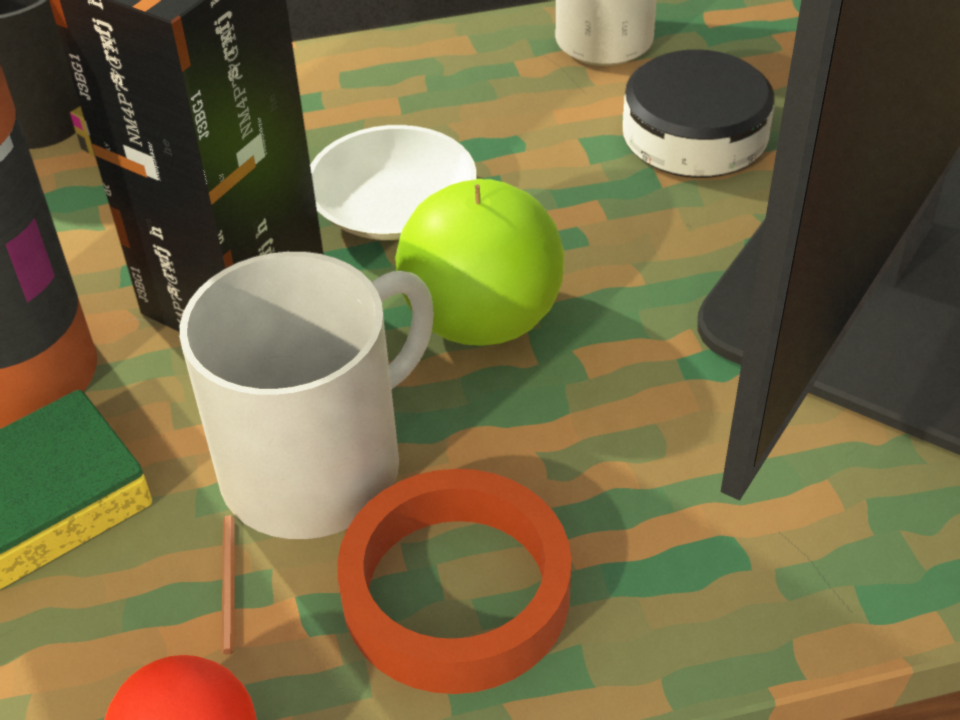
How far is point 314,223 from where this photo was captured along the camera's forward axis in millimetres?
685

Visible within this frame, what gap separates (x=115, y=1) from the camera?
549 mm

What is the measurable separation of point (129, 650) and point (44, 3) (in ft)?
1.227

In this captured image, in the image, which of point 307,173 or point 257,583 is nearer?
point 257,583

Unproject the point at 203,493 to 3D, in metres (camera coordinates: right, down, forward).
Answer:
(-0.128, 0.062, 0.625)

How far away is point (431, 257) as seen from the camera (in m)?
0.637

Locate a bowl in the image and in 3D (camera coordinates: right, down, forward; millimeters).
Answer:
(385,177), at (-54, -104, 774)

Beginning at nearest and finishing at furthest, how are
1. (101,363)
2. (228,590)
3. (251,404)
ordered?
(251,404) < (228,590) < (101,363)

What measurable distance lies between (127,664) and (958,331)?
42.2 centimetres

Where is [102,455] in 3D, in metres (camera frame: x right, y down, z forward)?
(-0.169, 0.043, 0.606)

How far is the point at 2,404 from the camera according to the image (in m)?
0.644

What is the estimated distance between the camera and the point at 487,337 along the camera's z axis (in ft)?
2.145

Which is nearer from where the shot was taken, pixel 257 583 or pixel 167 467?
pixel 257 583

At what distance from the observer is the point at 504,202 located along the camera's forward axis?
64.5cm

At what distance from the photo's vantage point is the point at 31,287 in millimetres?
610

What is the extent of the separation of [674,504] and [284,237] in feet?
0.752

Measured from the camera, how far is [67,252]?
74.3 centimetres

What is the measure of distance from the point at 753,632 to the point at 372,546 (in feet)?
0.541
